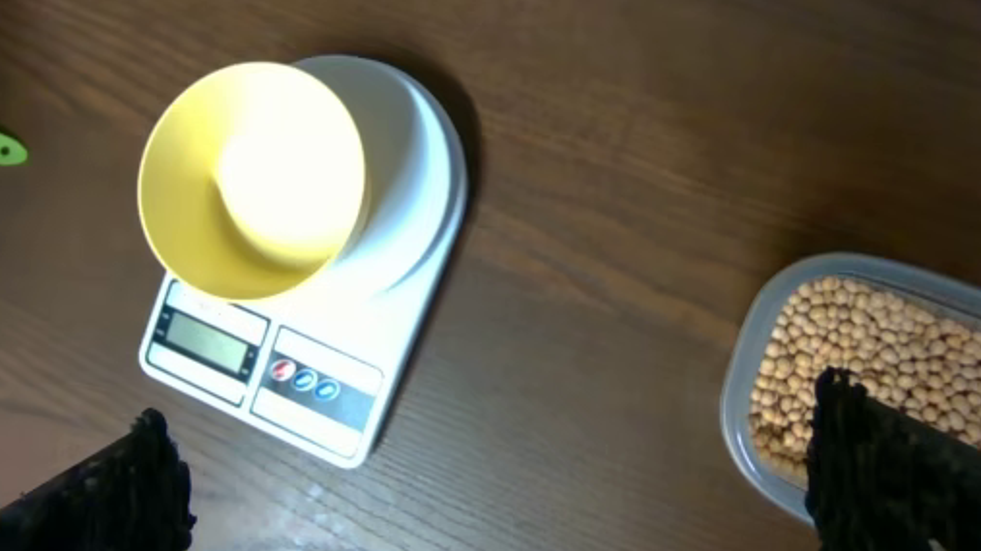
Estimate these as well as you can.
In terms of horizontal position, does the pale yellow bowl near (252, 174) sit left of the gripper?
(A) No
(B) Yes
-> (B) Yes
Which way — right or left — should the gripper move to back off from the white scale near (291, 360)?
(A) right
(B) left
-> (A) right
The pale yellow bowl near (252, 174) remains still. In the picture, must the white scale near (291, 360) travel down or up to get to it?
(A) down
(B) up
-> (B) up
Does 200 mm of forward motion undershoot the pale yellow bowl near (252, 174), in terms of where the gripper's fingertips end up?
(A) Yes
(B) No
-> (A) Yes
